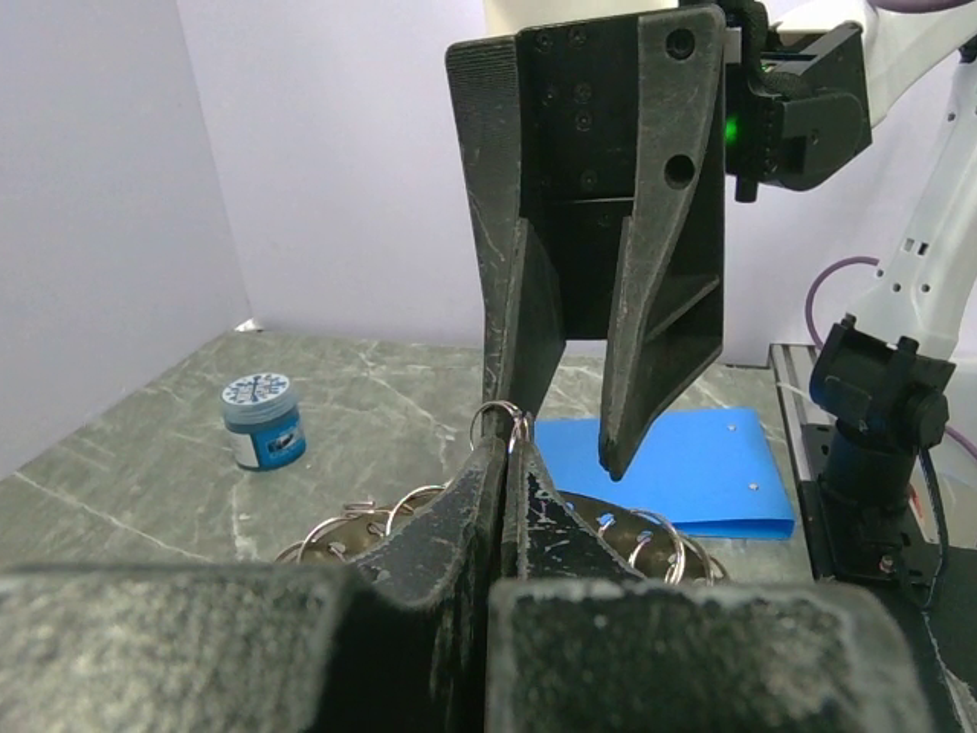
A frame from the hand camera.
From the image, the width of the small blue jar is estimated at 6.0 cm.
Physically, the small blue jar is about 8.7 cm in length.
